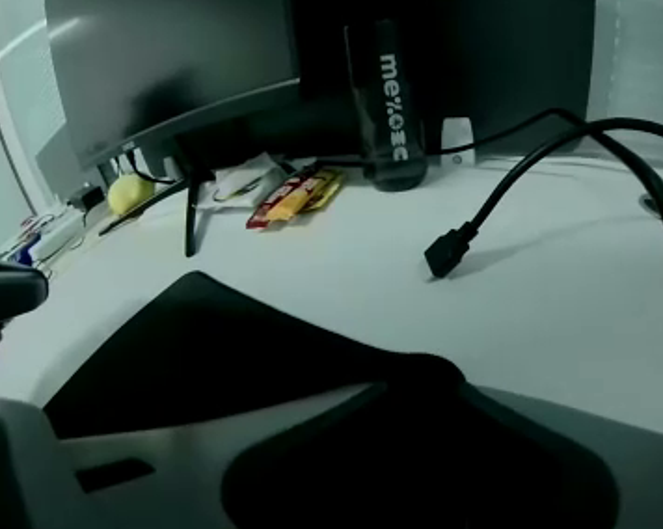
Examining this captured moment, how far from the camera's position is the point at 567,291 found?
4.96 inches

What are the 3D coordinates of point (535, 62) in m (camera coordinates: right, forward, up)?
(0.189, 0.192, 0.210)

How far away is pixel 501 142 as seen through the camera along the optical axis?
26.3 cm

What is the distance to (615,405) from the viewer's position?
7.5 centimetres

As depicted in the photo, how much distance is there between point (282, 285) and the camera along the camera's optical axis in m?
0.210

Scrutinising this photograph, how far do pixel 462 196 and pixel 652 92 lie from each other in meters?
0.301

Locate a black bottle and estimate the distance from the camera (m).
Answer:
(393, 90), 0.220 m

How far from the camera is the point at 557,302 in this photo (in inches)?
4.87

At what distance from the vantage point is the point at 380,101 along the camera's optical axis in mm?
230

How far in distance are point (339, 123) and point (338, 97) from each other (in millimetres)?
34

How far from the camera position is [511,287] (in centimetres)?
14.4

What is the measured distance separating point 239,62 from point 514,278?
0.255m

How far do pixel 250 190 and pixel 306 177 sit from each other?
0.066 meters

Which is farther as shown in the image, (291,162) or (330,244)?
(291,162)

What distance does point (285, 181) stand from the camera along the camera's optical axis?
34.0 cm

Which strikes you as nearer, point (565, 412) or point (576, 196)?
point (565, 412)

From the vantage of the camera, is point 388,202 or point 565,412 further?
point 388,202

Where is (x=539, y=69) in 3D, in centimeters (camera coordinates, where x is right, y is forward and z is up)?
(19.5, 19.4, 20.4)
